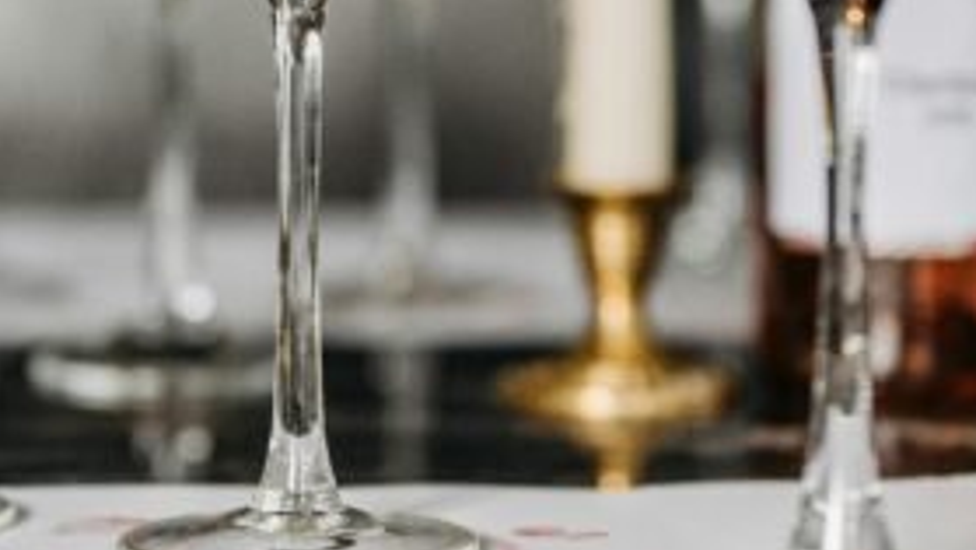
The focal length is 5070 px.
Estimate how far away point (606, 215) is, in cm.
114.7
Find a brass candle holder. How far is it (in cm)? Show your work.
Pixel: (617, 331)
Endpoints: (613, 425), (620, 190)
Apparent size = √((620 − 613)² + (425 − 190)²) = 235 px
True size ≈ 5.2 cm
Distance = focal length × true size / apparent size = 5070 × 5.2 / 235 = 112.2 cm
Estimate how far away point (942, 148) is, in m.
1.092
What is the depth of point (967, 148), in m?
1.091
